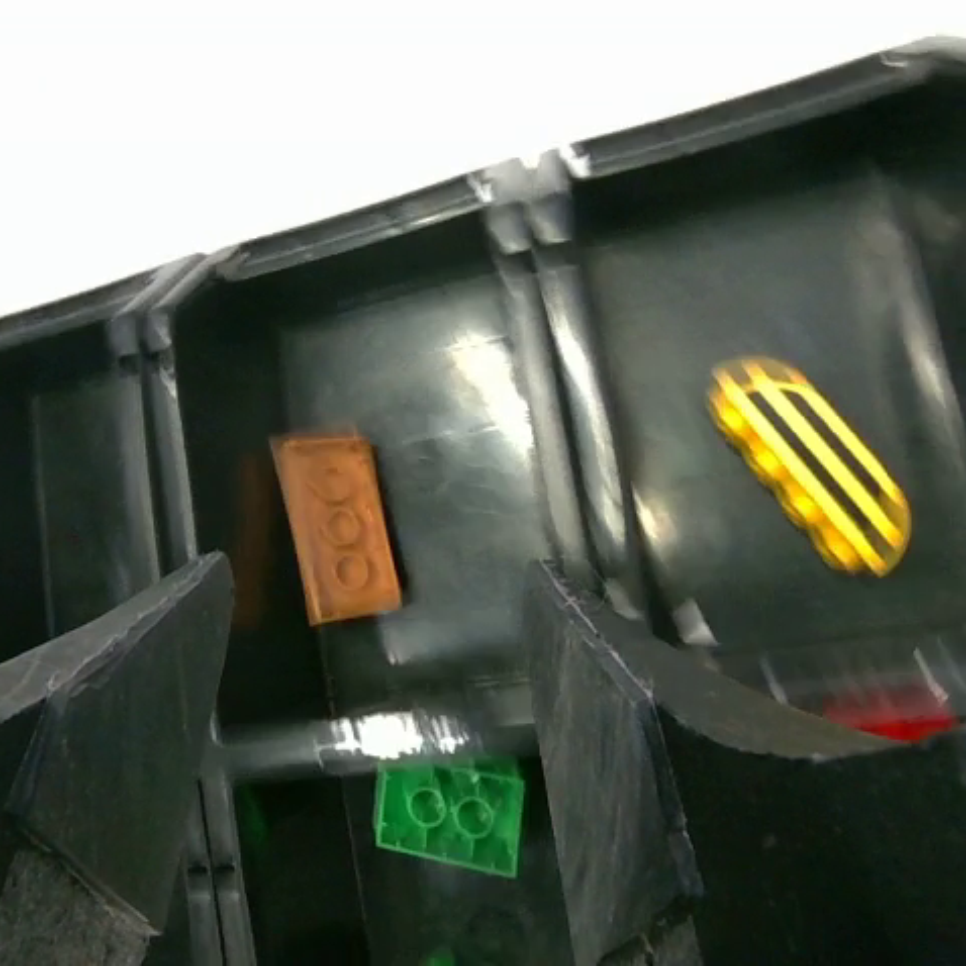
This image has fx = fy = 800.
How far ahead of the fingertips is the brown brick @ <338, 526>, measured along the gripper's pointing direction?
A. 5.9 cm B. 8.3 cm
B.
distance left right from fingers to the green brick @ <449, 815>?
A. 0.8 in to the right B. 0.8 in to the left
A.
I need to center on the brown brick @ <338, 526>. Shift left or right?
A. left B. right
A.
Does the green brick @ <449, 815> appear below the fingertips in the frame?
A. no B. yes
B.
